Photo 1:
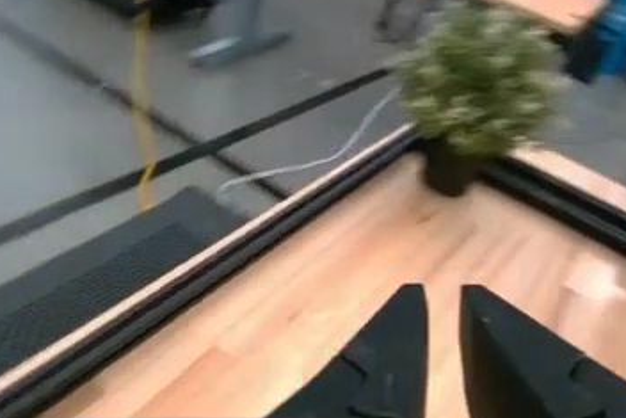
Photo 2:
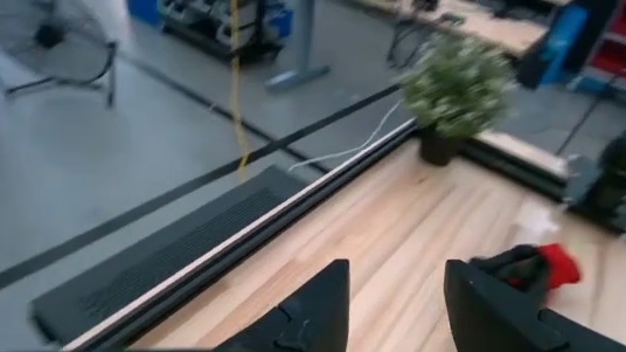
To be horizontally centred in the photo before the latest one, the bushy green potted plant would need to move left.
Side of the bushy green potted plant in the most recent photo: right.
